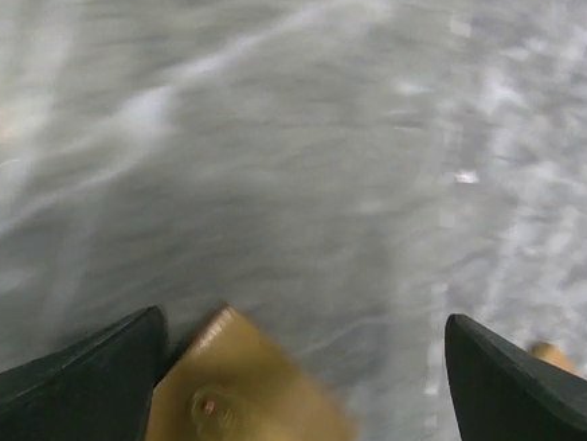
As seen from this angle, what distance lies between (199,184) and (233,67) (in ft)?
0.120

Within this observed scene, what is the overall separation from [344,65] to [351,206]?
0.154ft

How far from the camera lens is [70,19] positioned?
0.469ft

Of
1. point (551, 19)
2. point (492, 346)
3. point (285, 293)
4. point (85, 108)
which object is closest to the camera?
point (492, 346)

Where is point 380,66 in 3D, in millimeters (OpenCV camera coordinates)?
(30, -53, 185)

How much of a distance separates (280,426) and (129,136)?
94 millimetres

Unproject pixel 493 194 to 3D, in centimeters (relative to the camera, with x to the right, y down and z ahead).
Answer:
(8.2, -1.1, 21.1)

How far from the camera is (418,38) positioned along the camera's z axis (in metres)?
0.191

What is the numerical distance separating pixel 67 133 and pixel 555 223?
0.197 meters

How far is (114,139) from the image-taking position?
14.8cm

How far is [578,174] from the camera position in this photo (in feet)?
0.767

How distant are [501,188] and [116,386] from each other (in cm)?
16.5

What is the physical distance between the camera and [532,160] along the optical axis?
22.0 centimetres

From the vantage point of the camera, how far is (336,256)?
0.592 feet

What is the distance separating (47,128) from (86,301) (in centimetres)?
4.7

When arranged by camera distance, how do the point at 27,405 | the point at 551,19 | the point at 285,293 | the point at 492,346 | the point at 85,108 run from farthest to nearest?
the point at 551,19 → the point at 285,293 → the point at 85,108 → the point at 492,346 → the point at 27,405

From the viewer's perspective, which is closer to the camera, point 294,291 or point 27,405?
point 27,405

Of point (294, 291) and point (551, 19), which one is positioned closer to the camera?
point (294, 291)

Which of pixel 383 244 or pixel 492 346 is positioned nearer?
pixel 492 346

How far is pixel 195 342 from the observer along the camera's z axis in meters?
0.148

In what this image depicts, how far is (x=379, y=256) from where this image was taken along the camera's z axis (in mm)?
188

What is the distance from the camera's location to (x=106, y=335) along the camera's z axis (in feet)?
0.398

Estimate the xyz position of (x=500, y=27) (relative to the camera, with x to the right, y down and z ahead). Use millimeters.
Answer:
(82, -76, 208)
